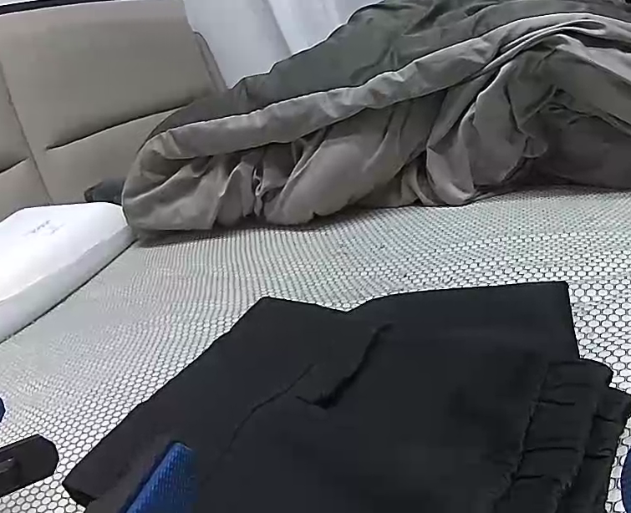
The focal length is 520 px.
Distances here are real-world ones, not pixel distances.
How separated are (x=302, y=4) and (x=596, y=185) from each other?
170.6cm

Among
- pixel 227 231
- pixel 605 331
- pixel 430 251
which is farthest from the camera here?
pixel 227 231

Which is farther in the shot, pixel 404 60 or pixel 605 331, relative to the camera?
pixel 404 60

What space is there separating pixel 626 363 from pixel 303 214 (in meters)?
0.581

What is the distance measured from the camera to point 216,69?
7.248 ft

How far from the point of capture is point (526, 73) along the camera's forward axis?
62.2 cm

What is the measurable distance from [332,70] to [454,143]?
0.697ft

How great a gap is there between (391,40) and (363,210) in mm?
267

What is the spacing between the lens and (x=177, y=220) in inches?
36.81

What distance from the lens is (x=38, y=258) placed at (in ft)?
2.458

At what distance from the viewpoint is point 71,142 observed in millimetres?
1465

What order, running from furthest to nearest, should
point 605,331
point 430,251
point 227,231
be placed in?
1. point 227,231
2. point 430,251
3. point 605,331

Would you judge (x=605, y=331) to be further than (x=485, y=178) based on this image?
No

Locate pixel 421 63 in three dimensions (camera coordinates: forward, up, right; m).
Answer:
(0.658, 0.265, 0.137)

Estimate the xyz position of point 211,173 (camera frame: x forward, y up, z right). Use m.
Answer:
(0.882, 0.145, -0.183)

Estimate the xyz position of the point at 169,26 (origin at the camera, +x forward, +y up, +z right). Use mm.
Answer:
(1921, 946, -632)

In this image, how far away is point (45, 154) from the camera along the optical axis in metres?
1.381

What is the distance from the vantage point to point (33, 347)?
62.6cm

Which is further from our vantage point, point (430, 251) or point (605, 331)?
point (430, 251)

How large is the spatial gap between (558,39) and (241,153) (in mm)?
524

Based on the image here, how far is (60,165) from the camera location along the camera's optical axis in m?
1.418

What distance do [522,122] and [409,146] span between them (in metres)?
0.172

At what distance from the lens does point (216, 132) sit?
81.4 cm
